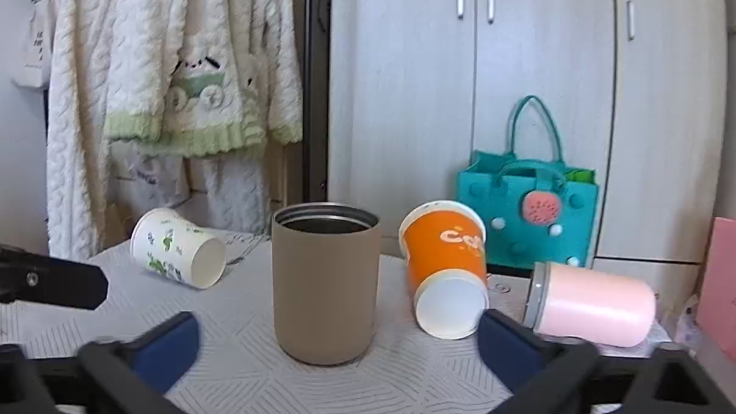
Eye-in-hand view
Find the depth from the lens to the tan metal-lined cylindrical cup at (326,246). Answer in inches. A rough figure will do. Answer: 11 in, roughly.
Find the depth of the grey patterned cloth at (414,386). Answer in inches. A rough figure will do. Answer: 11 in, roughly.
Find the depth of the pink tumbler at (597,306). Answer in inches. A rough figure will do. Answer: 12 in, roughly.
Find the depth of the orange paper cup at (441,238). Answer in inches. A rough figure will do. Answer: 15 in, roughly.
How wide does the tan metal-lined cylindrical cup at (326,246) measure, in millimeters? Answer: I'd put it at 72 mm.
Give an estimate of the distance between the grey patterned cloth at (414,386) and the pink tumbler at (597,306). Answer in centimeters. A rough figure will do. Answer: Straight line: 16 cm.
